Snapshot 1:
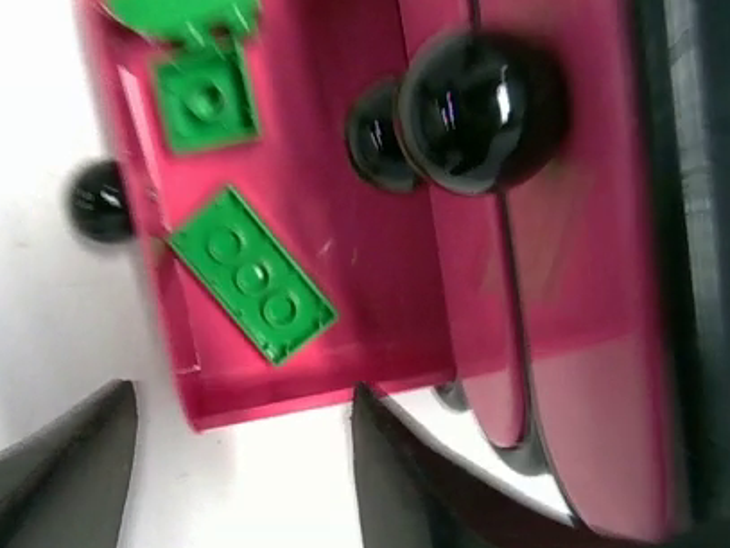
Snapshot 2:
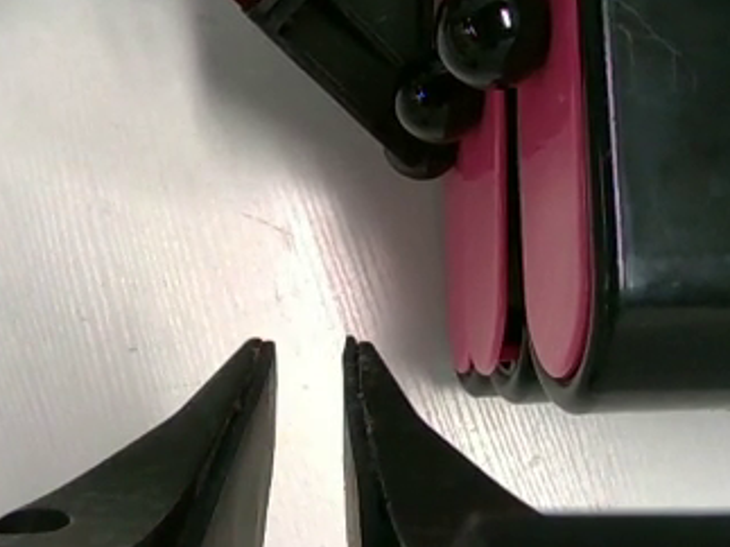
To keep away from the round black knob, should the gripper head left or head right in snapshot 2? left
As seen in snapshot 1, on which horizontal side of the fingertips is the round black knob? right
